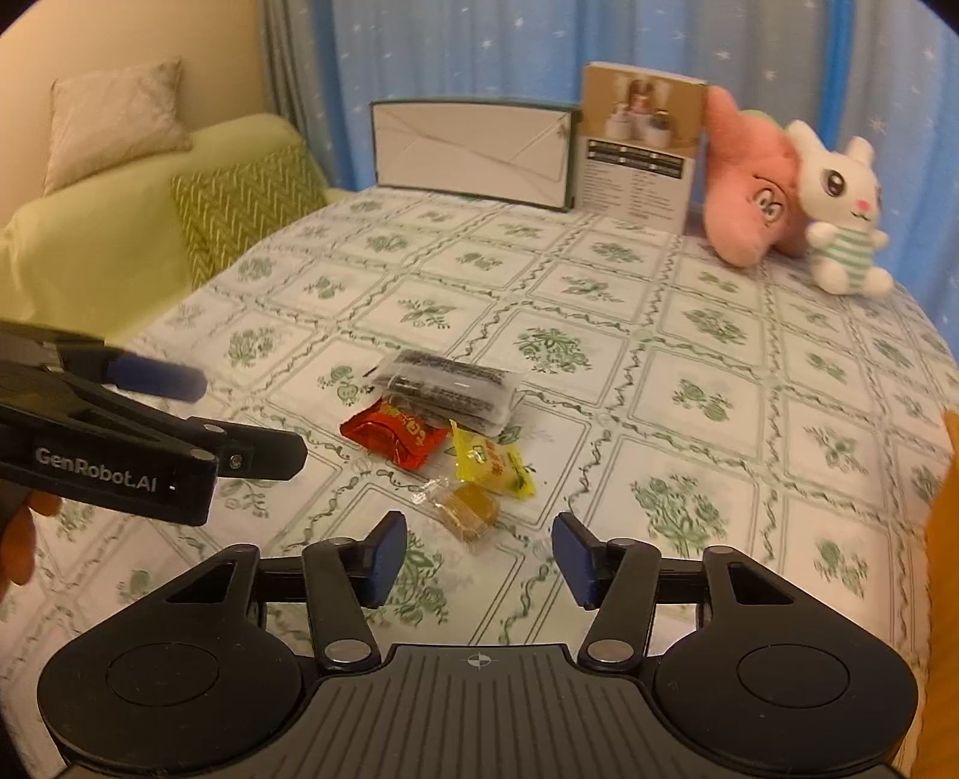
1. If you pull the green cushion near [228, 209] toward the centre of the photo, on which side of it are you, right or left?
right
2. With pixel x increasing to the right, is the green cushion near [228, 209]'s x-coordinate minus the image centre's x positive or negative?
negative
